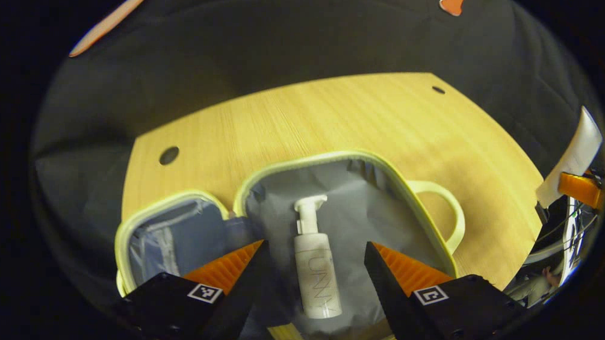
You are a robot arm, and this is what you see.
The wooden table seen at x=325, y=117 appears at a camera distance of 44.4 centimeters.
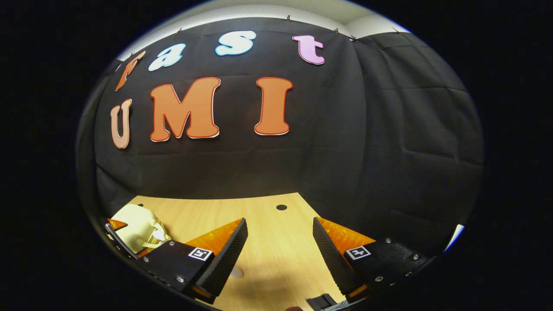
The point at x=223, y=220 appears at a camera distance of 51.5 centimeters.
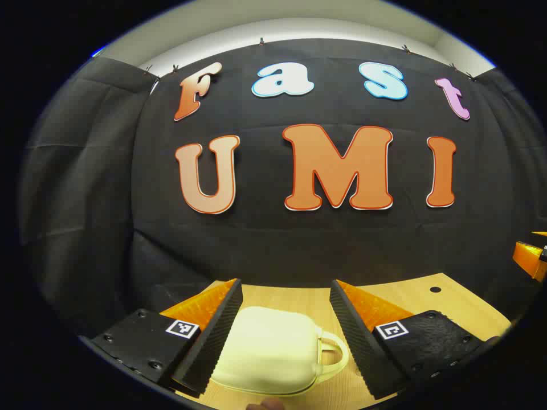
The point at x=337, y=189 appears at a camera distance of 57.5 centimeters.
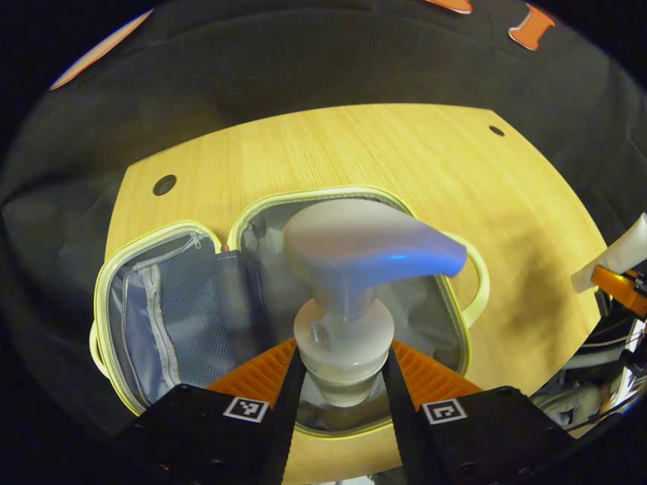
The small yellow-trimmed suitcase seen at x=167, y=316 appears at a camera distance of 25.2 centimeters.
